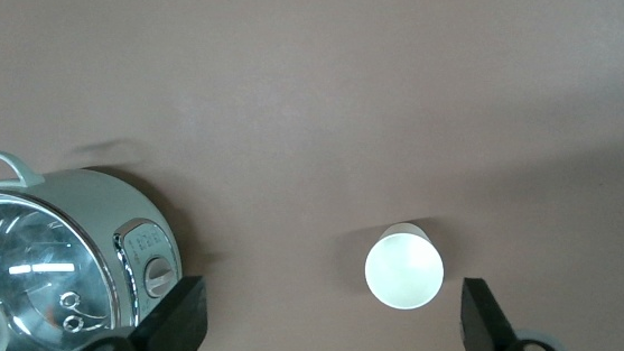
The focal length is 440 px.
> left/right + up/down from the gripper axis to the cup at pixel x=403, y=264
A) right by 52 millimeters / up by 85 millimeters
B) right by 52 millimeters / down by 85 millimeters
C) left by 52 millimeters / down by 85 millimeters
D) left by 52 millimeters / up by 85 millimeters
B
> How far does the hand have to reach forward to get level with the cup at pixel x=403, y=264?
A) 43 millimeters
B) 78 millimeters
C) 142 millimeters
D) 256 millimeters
D
